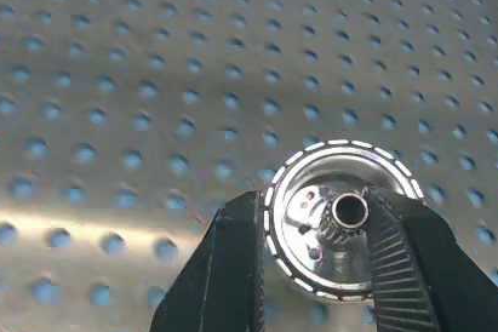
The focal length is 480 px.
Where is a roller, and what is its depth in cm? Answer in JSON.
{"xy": [343, 218], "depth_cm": 10.8}
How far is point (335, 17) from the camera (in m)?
0.24
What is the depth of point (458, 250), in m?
0.07
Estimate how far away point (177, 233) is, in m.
0.16
